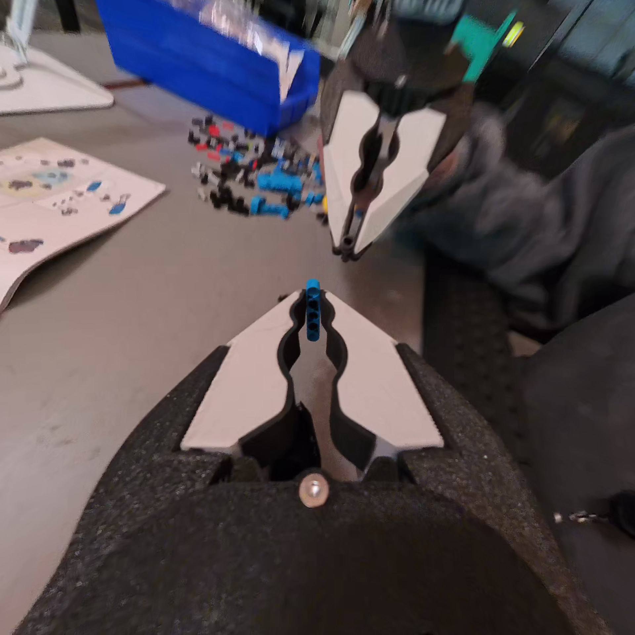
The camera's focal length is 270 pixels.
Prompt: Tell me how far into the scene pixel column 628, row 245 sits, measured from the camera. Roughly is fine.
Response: 26cm

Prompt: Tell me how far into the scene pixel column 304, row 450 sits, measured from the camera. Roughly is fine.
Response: 17cm

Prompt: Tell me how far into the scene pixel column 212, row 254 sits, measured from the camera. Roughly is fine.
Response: 25cm

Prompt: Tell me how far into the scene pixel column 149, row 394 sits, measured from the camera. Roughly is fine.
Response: 16cm

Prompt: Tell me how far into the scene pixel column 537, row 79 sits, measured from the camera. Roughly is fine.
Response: 103cm

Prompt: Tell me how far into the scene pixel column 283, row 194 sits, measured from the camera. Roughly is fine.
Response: 35cm

